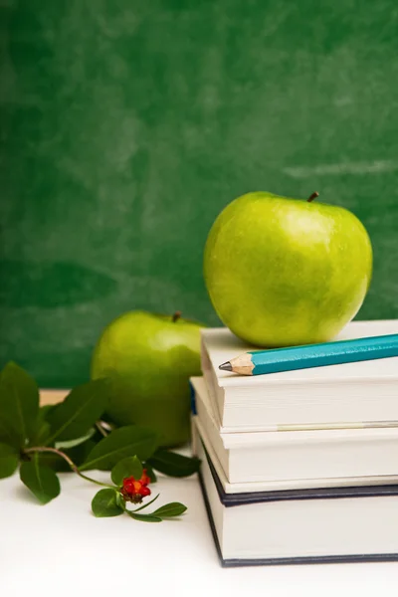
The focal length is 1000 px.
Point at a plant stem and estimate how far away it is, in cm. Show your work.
Pixel: (67, 461)
Edges: (26, 448), (114, 489)
Apparent span = sqrt((114 - 26)^2 + (489 - 448)^2) = 97 px
True span: about 5.3 cm
Depth = focal length * true span / apparent span = 1000 * 5.3 / 97 = 54.6 cm
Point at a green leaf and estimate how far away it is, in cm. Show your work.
Pixel: (121, 447)
Edges: (81, 467), (155, 434)
Apparent span = sqrt((155 - 81)^2 + (467 - 434)^2) = 81 px
True span: about 4.3 cm
Depth = focal length * true span / apparent span = 1000 * 4.3 / 81 = 53.1 cm
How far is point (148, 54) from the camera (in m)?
0.64
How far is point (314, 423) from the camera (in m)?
0.45
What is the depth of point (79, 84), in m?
0.64
